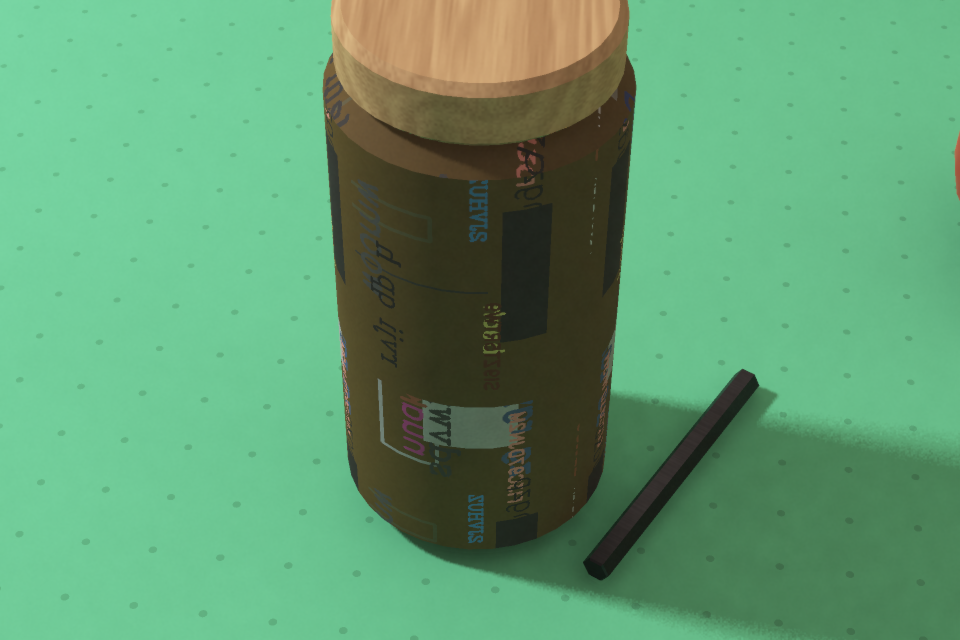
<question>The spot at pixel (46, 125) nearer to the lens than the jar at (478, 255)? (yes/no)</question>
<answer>no</answer>
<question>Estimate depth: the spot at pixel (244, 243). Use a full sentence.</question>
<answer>From where the picture was taken, the spot at pixel (244, 243) is about 51.1 cm away.</answer>
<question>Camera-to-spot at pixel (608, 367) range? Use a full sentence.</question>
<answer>The spot at pixel (608, 367) is at a depth of 41.1 cm.</answer>
